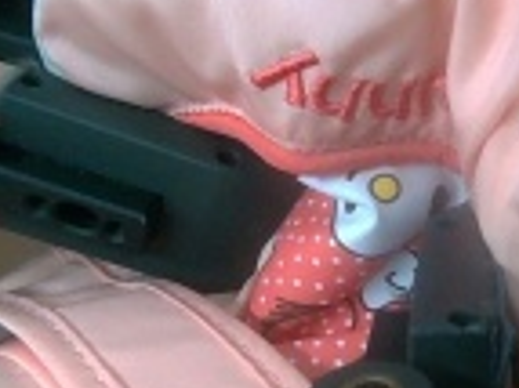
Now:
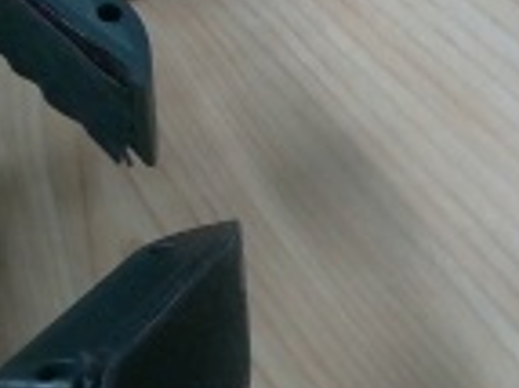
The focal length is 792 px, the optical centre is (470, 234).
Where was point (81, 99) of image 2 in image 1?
moved
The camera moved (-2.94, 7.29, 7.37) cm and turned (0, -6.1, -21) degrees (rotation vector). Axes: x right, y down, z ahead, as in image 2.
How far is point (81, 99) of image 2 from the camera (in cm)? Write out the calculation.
Same point in image 1: it moved, so can't triangulate
Depth by eye ≈ 11.5 cm
